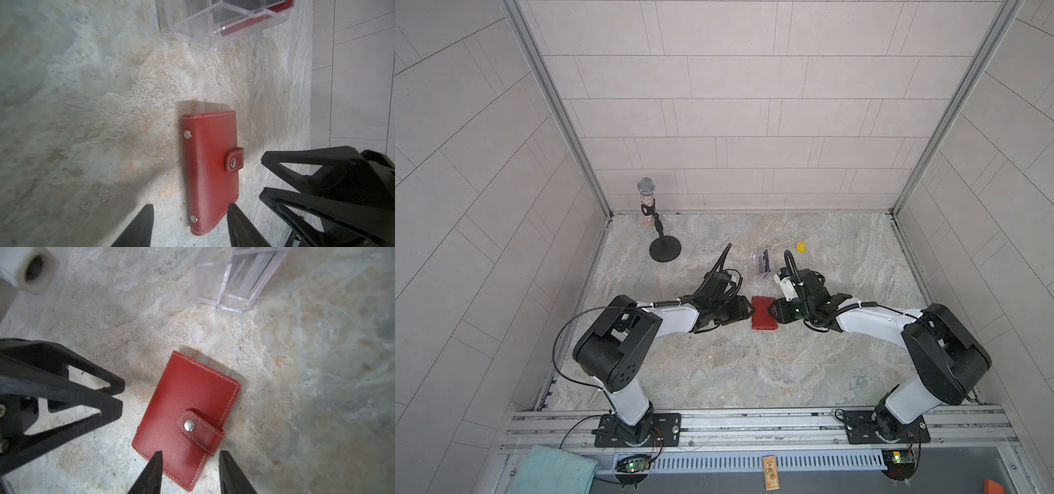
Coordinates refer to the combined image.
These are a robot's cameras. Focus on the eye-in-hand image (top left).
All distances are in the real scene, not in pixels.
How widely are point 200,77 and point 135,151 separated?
88 mm

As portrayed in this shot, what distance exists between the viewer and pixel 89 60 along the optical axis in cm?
8.0

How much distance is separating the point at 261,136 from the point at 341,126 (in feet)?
1.626

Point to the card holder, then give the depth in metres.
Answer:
[210,163], 0.128 metres

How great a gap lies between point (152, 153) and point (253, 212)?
0.681 feet

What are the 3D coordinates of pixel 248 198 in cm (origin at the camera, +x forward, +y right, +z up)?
(21.3, 8.9, -9.9)

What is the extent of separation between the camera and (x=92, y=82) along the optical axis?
0.268 ft

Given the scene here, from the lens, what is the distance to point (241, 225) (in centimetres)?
7.2

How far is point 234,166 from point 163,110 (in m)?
0.096

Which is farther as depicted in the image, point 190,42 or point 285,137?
point 285,137

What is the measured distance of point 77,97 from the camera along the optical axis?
0.077 meters

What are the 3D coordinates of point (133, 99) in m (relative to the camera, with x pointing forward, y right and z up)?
(0.097, -0.041, 0.020)

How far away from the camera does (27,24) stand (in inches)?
2.56

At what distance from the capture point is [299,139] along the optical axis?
0.398m

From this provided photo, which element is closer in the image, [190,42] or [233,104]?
[190,42]

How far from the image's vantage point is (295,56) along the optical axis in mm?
349

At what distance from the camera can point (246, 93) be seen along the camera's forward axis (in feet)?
0.644

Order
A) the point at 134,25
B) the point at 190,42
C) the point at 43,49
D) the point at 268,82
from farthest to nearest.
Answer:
1. the point at 268,82
2. the point at 190,42
3. the point at 134,25
4. the point at 43,49
